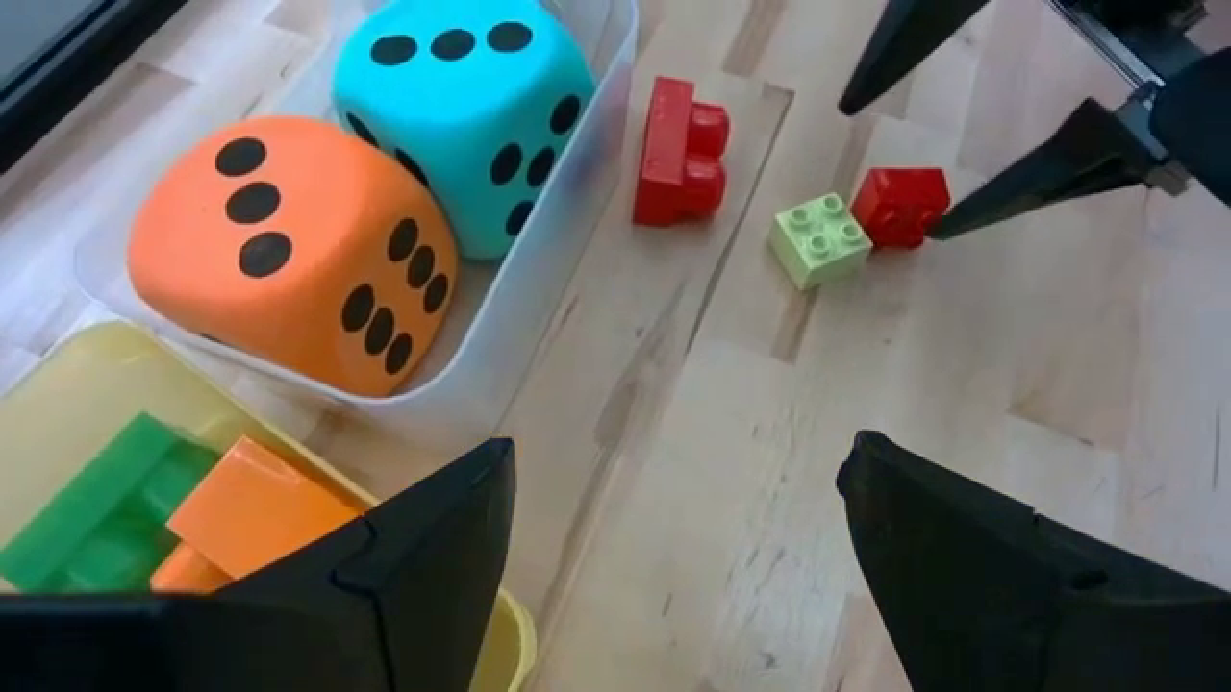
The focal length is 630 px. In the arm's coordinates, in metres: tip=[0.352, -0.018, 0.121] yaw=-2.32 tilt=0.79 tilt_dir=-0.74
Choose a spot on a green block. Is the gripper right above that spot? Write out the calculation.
Green block: pixel (818, 239)
Where the gripper would land: (652, 560)
Gap right in the picture ≈ 0.073 m
Gap up in the picture ≈ 0.129 m
Picture right, in the arm's axes = (cos(yaw), sin(yaw)) = (cos(-2.32), sin(-2.32)) = (-0.681, -0.732)
Picture up, in the arm's axes = (-sin(yaw), cos(yaw)) = (0.732, -0.681)
Move = gap right · picture right + gap up · picture up = 0.073 · (-0.681, -0.732) + 0.129 · (0.732, -0.681) = (0.045, -0.141) m
Target = tip + move = (0.352, -0.018) + (0.045, -0.141) = (0.397, -0.159) m
Length of the move = √(0.045² + (-0.141)²) = 0.148 m
Lined up (within 0.02 m)? 0.148 ≥ 0.02, so no
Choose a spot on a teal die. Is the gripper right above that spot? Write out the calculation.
Teal die: pixel (464, 79)
Where the gripper would land: (652, 560)
Gap right in the picture ≈ -0.067 m
Gap up in the picture ≈ 0.153 m
Picture right, in the arm's axes = (cos(yaw), sin(yaw)) = (cos(-2.32), sin(-2.32)) = (-0.681, -0.732)
Picture up, in the arm's axes = (-sin(yaw), cos(yaw)) = (0.732, -0.681)
Move = gap right · picture right + gap up · picture up = -0.067 · (-0.681, -0.732) + 0.153 · (0.732, -0.681) = (0.158, -0.055) m
Target = tip + move = (0.352, -0.018) + (0.158, -0.055) = (0.510, -0.073) m
Length of the move = √(0.158² + (-0.055)²) = 0.167 m
Lined up (within 0.02 m)? 0.167 ≥ 0.02, so no
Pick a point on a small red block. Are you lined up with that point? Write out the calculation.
Small red block: pixel (899, 208)
Where the gripper would land: (652, 560)
Gap right in the picture ≈ 0.106 m
Gap up in the picture ≈ 0.138 m
Picture right, in the arm's axes = (cos(yaw), sin(yaw)) = (cos(-2.32), sin(-2.32)) = (-0.681, -0.732)
Picture up, in the arm's axes = (-sin(yaw), cos(yaw)) = (0.732, -0.681)
Move = gap right · picture right + gap up · picture up = 0.106 · (-0.681, -0.732) + 0.138 · (0.732, -0.681) = (0.029, -0.172) m
Target = tip + move = (0.352, -0.018) + (0.029, -0.172) = (0.381, -0.190) m
Length of the move = √(0.029² + (-0.172)²) = 0.174 m
Lined up (within 0.02 m)? 0.174 ≥ 0.02, so no
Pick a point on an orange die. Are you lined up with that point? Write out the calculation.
Orange die: pixel (293, 252)
Where the gripper would land: (652, 560)
Gap right in the picture ≈ -0.113 m
Gap up in the picture ≈ 0.081 m
Picture right, in the arm's axes = (cos(yaw), sin(yaw)) = (cos(-2.32), sin(-2.32)) = (-0.681, -0.732)
Picture up, in the arm's axes = (-sin(yaw), cos(yaw)) = (0.732, -0.681)
Move = gap right · picture right + gap up · picture up = -0.113 · (-0.681, -0.732) + 0.081 · (0.732, -0.681) = (0.136, 0.028) m
Target = tip + move = (0.352, -0.018) + (0.136, 0.028) = (0.488, 0.010) m
Length of the move = √(0.136² + 0.028²) = 0.139 m
Lined up (within 0.02 m)? 0.139 ≥ 0.02, so no
